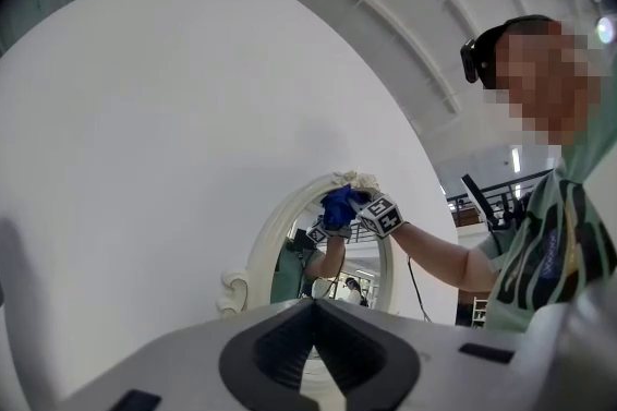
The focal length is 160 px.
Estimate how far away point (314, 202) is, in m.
0.462
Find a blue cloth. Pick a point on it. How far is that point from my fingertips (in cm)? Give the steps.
Where the fingertips would meet: at (323, 294), depth ≈ 11.0 cm
Blue cloth: at (339, 213), depth ≈ 49.2 cm
Forward = object depth - fingertip depth = 49.2 - 11.0 = 38.2 cm
Right of the fingertips ≈ 7.5 cm
Down from the fingertips ≈ -7.0 cm
Distance = √(forward² + right² + down²) = √(38.2² + 7.5² + (-7.0)²) = 39.6 cm
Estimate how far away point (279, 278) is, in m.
0.382
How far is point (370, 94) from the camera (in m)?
0.945
